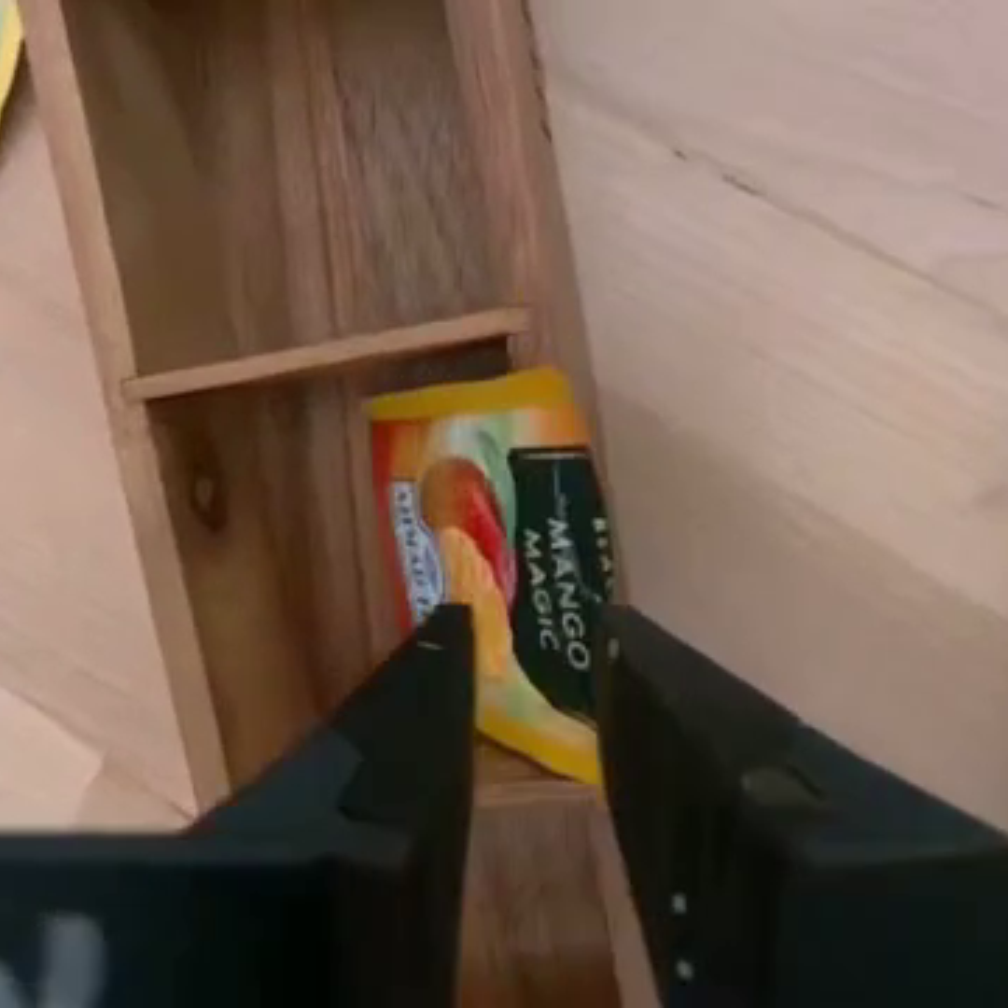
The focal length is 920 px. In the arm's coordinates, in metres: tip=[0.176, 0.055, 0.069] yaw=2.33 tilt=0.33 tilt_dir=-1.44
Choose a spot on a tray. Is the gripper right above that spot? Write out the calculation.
Tray: pixel (312, 267)
Going straight down, the gripper lands at: (586, 597)
Offset right in the picture ~ -0.064 m
Offset up in the picture ~ 0.054 m
Picture right, in the arm's axes = (cos(yaw), sin(yaw)) = (cos(2.33), sin(2.33)) = (-0.688, 0.725)
Picture up, in the arm's axes = (-sin(yaw), cos(yaw)) = (-0.725, -0.688)
Move = offset right * picture right + offset up * picture up = -0.064 * (-0.688, 0.725) + 0.054 * (-0.725, -0.688) = (0.005, -0.084) m
Goal = tip + move = (0.176, 0.055) + (0.005, -0.084) = (0.181, -0.029) m
Distance to move = sqrt(0.005**2 + (-0.084)**2) = 0.084 m
Lined up (within 0.02 m)? 0.084 >= 0.02, so no
